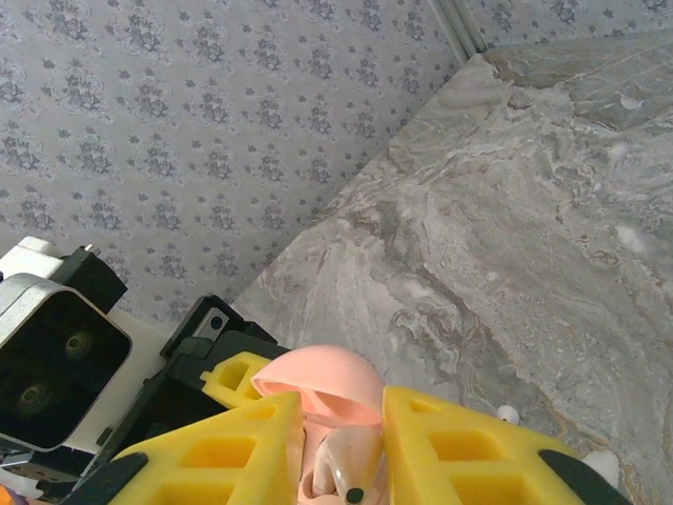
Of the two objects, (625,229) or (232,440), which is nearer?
(232,440)

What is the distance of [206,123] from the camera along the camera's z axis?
2.055 feet

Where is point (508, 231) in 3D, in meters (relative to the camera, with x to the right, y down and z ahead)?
(0.173, -0.021, 0.414)

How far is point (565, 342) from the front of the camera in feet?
1.02

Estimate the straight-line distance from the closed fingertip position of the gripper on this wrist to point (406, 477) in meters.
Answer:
0.03

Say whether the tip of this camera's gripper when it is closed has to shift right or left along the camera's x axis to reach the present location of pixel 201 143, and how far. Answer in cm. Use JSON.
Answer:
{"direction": "left", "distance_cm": 21.2}

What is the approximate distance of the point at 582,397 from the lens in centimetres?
28.1

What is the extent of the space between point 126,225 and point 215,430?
0.64 metres

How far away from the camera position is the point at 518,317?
349mm

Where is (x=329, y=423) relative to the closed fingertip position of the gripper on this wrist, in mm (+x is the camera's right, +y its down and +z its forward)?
(-3, 7, 9)

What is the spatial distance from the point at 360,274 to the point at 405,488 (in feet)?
1.49

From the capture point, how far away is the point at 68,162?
1.876 feet

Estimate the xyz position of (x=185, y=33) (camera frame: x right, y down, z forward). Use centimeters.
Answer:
(-21.5, -31.0, 57.3)

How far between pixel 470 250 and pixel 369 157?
38.1 cm

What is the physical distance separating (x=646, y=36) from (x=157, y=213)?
2.260 ft

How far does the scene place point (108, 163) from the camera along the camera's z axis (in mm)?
593

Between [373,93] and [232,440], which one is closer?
[232,440]

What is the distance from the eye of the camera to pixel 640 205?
1.124 feet

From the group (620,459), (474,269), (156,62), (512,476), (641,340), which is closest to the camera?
(512,476)

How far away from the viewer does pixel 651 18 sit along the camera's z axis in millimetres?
478

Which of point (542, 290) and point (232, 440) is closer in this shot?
point (232, 440)

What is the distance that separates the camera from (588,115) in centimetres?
44.7

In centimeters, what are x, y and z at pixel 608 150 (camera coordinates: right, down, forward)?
(26.5, -10.0, 39.9)

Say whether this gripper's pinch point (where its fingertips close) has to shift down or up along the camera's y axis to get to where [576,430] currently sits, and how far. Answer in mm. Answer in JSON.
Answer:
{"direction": "down", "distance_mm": 83}

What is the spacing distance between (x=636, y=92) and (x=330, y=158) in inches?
17.49

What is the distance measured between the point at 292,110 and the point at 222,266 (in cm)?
29.1

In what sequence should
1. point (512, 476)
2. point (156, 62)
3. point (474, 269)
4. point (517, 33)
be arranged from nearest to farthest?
point (512, 476)
point (474, 269)
point (156, 62)
point (517, 33)
